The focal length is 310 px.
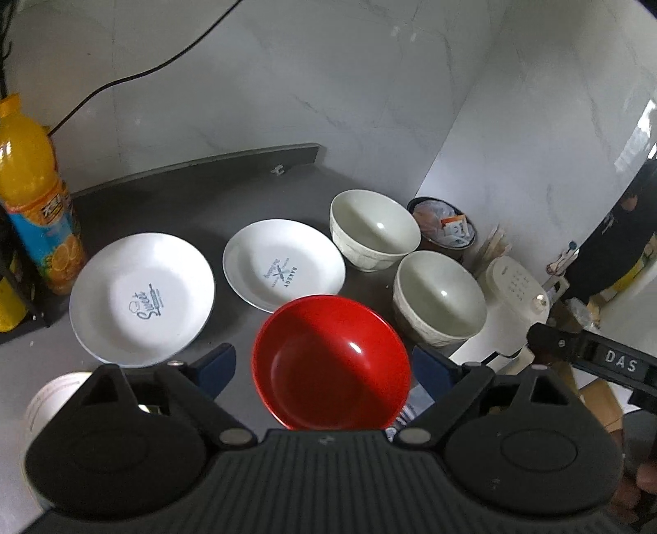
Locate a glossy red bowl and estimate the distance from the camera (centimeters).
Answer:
(331,362), 36.9 centimeters

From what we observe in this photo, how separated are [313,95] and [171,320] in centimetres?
49.2

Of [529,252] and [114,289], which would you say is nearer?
[114,289]

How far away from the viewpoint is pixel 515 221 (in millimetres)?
836

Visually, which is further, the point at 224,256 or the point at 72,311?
the point at 224,256

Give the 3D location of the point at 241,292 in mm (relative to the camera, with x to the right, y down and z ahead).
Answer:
(-109, 21, 385)

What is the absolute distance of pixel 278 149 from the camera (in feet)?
1.945

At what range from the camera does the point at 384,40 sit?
0.510 metres

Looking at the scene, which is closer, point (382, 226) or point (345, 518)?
point (345, 518)

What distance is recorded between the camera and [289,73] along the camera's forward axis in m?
0.475

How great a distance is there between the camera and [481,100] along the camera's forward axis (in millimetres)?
774

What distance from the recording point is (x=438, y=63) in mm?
636

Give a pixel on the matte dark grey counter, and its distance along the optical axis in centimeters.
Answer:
(230, 206), 52.0 centimeters

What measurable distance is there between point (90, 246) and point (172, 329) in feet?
0.724

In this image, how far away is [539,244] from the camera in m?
0.788

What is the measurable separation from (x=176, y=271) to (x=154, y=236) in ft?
0.203

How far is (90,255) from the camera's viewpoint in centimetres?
37.8

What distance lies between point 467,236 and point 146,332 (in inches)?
33.48

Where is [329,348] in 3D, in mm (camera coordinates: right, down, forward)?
(4, 90, 377)
